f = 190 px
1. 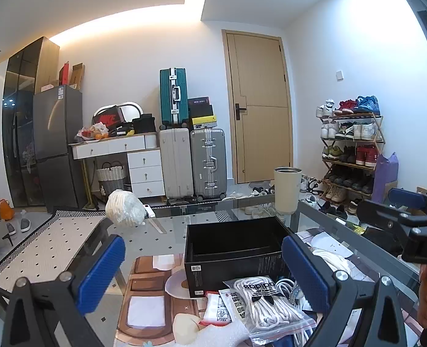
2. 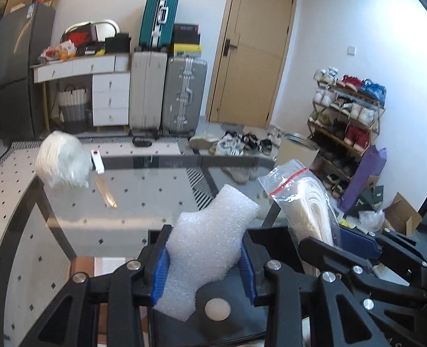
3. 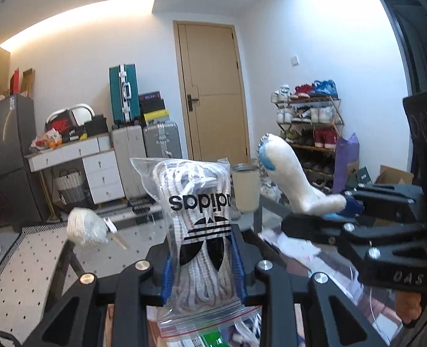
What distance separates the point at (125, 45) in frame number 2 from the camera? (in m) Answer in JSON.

{"value_m": 1.17}

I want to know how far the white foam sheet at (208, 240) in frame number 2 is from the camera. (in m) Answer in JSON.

{"value_m": 0.09}

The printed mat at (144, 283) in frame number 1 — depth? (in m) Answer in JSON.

{"value_m": 0.26}

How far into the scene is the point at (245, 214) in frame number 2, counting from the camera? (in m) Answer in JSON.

{"value_m": 0.10}

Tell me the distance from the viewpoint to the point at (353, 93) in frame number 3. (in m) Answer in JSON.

{"value_m": 1.13}

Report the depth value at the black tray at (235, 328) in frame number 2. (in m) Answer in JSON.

{"value_m": 0.15}

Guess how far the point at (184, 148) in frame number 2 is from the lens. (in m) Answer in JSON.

{"value_m": 1.50}

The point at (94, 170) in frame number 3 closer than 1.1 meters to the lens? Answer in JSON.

{"value": false}

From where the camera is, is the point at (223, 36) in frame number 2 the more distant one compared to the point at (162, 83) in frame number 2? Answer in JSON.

{"value": true}

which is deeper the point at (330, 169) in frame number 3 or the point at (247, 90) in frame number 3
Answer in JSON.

{"value": "point at (247, 90) in frame number 3"}

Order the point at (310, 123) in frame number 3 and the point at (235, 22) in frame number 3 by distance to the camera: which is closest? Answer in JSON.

{"value": "point at (310, 123) in frame number 3"}

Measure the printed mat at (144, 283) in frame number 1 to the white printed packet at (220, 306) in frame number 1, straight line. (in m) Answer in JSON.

{"value_m": 0.15}

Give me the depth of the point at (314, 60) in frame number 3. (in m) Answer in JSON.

{"value_m": 1.38}

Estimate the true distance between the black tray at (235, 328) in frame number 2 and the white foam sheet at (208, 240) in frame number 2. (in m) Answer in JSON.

{"value_m": 0.15}

